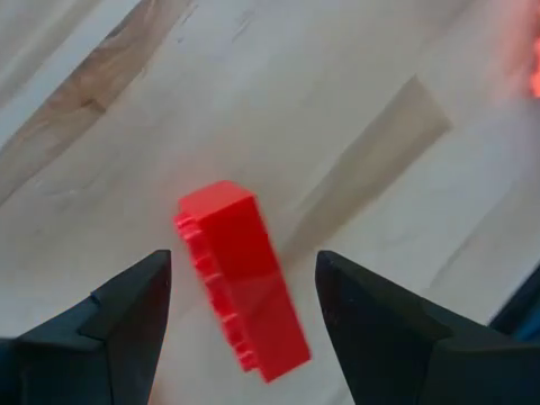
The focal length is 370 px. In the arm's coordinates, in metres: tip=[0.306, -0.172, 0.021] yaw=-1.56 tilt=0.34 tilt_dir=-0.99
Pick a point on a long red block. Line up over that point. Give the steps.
Long red block: pixel (244, 277)
Going straight down, the gripper lands at: (246, 266)
Offset right in the picture ≈ 0.000 m
Offset up in the picture ≈ -0.004 m
Picture right, in the arm's axes = (cos(yaw), sin(yaw)) = (cos(-1.56), sin(-1.56)) = (0.011, -1.000)
Picture up, in the arm's axes = (-sin(yaw), cos(yaw)) = (1.000, 0.011)
Move = offset right × picture right + offset up × picture up = 0.000 × (0.011, -1.000) + (-0.004) × (1.000, 0.011) = (-0.004, 0.000) m
New position = tip + move = (0.306, -0.172) + (-0.004, 0.000) = (0.302, -0.172) m
Length of the move = √((-0.004)² + 0.000²) = 0.004 m
Lined up to begin with (within 0.02 m)? 0.004 < 0.02, so yes
